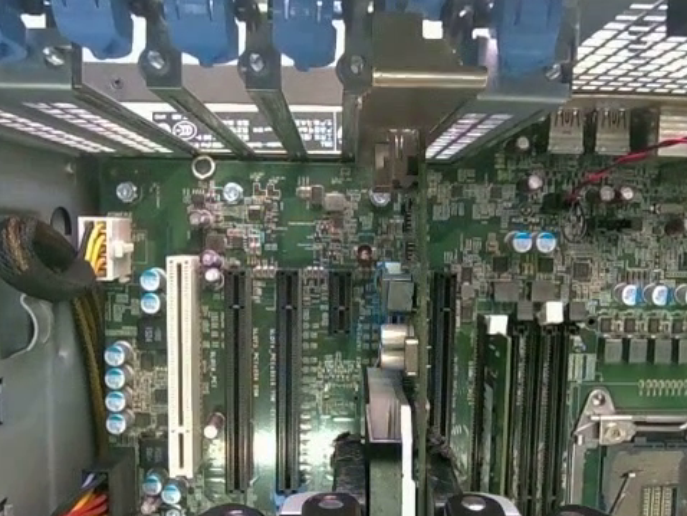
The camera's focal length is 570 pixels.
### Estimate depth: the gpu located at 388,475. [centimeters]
The camera is 13.3 cm from the gpu located at 388,475.

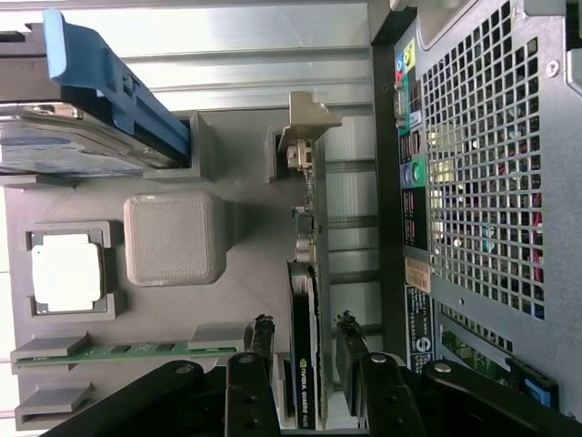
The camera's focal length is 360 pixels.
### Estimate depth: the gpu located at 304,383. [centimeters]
The camera is 17.7 cm from the gpu located at 304,383.

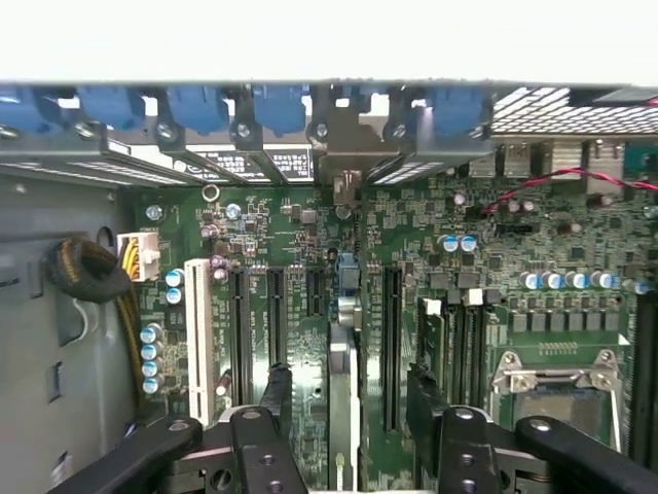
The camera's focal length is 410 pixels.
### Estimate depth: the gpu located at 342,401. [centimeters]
The camera is 15.7 cm from the gpu located at 342,401.

